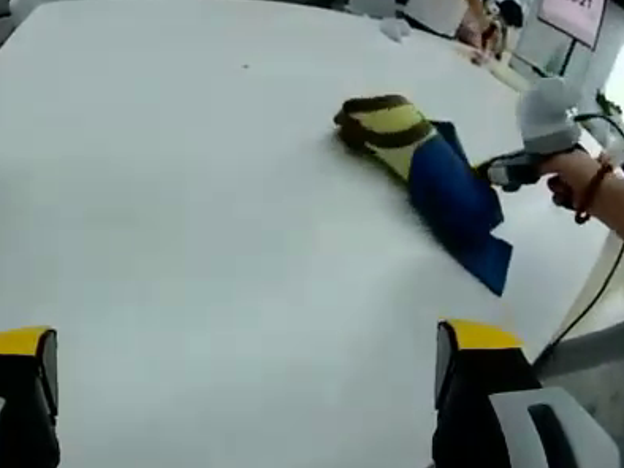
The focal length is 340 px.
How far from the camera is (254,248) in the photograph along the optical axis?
28.5cm

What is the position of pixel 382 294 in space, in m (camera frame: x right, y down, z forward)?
(0.064, 0.055, 0.297)

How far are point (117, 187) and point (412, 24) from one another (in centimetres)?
176.5

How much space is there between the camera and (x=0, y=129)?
0.848 feet

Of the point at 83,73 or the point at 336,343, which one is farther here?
the point at 83,73

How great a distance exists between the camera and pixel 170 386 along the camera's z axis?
19.2 cm

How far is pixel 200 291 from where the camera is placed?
0.244 metres

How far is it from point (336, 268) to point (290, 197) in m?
0.090

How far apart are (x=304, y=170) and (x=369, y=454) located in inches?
11.48

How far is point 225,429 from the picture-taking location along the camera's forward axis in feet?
0.616

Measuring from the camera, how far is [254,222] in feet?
0.997

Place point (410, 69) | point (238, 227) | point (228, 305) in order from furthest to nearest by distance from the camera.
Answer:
point (410, 69)
point (238, 227)
point (228, 305)

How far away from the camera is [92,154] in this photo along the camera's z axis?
289mm

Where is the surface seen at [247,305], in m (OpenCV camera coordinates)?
(-0.047, 0.055, 0.251)

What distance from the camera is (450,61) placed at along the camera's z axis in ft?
3.485

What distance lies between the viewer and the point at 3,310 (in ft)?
0.545

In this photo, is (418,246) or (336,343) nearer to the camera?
(336,343)

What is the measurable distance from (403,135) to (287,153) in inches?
5.49

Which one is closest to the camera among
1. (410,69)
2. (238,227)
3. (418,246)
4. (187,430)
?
(187,430)

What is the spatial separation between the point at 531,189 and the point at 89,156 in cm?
71.1

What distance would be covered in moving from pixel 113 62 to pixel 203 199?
1.115ft

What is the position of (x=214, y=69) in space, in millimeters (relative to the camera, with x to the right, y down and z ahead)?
(-152, -266, 480)

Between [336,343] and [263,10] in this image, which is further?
[263,10]
